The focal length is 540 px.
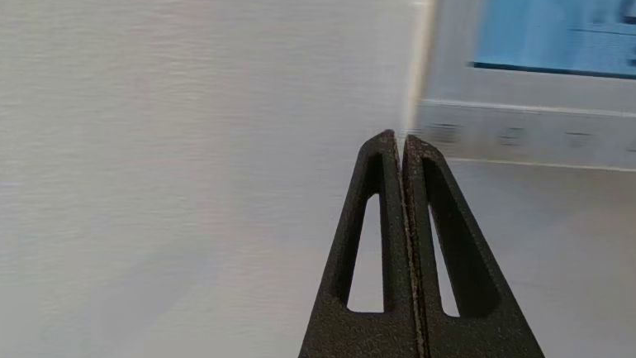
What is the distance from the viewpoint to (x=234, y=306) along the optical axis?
0.184m

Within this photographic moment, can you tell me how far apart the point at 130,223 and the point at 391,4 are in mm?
99

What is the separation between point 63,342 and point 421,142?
150 mm

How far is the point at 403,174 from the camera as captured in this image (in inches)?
4.39

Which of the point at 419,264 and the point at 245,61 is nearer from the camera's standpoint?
the point at 419,264

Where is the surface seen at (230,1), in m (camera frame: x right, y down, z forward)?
(-0.020, -0.040, 0.123)

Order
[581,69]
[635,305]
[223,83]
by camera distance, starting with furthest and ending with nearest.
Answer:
[635,305] → [223,83] → [581,69]

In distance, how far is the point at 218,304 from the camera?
7.26 inches

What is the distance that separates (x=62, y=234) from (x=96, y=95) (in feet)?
0.167

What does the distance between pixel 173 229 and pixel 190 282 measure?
0.075ft

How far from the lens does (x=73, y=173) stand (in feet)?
0.500

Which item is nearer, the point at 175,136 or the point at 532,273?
the point at 175,136

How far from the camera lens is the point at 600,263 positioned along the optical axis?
16.8 cm

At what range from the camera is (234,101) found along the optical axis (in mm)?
138

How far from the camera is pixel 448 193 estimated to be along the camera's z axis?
0.338 ft

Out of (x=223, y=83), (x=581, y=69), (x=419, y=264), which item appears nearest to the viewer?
(x=419, y=264)

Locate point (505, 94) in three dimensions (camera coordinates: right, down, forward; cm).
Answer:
(4.2, -1.9, 11.6)

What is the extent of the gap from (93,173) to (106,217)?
1.6cm

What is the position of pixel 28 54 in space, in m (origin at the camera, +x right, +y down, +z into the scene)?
(-0.069, -0.030, 0.132)

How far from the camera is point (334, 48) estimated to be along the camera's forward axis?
0.421 feet

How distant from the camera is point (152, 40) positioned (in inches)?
5.08

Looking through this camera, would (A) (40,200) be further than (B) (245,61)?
Yes

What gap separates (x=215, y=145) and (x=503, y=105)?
75 mm
